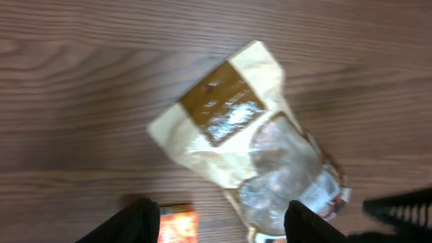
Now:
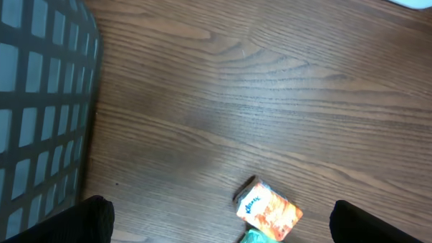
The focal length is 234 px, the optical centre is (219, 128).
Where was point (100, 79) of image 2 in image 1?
out of view
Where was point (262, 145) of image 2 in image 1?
[139, 165]
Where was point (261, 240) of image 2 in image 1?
out of view
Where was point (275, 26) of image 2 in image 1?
[106, 14]
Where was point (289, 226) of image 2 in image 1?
out of view
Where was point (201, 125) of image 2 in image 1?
[49, 165]
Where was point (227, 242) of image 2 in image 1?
out of view
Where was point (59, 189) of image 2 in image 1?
out of view
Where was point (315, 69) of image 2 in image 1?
[176, 57]
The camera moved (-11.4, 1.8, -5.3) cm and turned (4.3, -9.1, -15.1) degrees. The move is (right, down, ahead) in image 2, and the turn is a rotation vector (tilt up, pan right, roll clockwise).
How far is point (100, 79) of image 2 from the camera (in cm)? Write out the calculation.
In image 1: out of view, so can't triangulate
Depth by eye ≈ 29.1 cm
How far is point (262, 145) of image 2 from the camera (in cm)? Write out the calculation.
In image 1: (139, 165)
Lens distortion: small
With the camera's turn undone = (139, 165) rotated by (-4.3, 9.1, 15.1) degrees = (169, 164)
Disparity in x = 169 − 262 = -93 px
Pixels from centre = 169 − 219 = -50 px
Depth = (focal length × move right − pixels from centre × move ahead) ÷ disparity = (234 × (-11.4) − (-50) × (-5.3)) ÷ (-93) = (-2667.6 − 265) ÷ (-93) = -2932.6 ÷ (-93) = 31.5 cm
